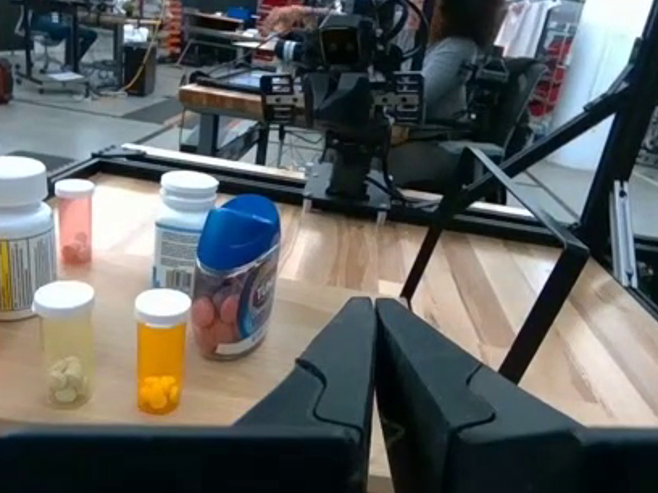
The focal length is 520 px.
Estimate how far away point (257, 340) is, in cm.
33.4
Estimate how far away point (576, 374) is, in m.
0.442
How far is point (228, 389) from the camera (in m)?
0.294
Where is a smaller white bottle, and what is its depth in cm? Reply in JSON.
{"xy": [5, 215], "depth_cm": 30.0}
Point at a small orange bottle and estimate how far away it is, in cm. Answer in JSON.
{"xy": [163, 303], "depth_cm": 25.6}
